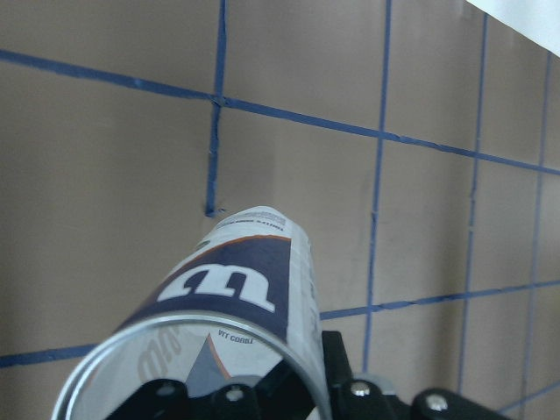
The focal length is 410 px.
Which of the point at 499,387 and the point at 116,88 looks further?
the point at 499,387

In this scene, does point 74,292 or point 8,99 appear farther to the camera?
point 74,292

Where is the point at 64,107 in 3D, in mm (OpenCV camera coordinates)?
(-177, -84, 335)

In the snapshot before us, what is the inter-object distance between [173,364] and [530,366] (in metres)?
0.915

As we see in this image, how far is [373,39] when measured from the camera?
52.3cm

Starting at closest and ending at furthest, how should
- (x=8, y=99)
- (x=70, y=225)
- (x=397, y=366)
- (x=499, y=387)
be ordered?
(x=8, y=99), (x=70, y=225), (x=397, y=366), (x=499, y=387)

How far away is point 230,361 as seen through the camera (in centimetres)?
20.6

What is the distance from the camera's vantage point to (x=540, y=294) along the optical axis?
0.849 m

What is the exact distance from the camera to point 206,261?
0.566 feet

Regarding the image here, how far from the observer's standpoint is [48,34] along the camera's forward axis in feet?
1.064

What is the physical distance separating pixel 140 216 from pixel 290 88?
0.710 feet

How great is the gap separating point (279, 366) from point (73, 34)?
329mm

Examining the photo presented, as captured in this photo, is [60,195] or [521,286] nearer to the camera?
[60,195]

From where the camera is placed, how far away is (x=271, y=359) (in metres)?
0.200

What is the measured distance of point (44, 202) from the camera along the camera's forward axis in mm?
332

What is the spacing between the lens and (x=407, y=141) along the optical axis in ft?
1.887

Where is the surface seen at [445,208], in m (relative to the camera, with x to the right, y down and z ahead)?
(0.262, -0.003, 0.639)

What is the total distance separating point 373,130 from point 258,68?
0.609ft

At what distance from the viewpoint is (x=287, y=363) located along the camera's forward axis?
0.132 meters

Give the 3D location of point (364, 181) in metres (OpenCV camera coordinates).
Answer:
(0.111, -0.037, 0.534)

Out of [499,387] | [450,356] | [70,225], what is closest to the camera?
[70,225]

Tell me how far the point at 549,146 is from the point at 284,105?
65.3cm

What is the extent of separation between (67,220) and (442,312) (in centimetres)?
56.6
